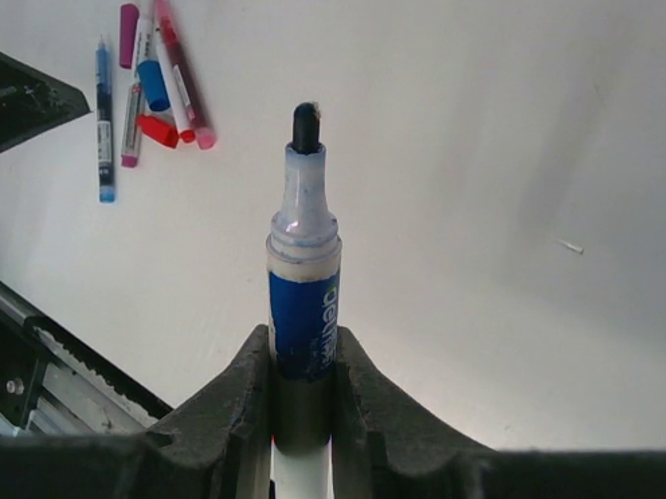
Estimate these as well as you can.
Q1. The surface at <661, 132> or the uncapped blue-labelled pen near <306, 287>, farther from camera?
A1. The surface at <661, 132>

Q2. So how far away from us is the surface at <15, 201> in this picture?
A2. Approximately 430 mm

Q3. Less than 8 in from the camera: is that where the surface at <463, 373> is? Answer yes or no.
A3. No

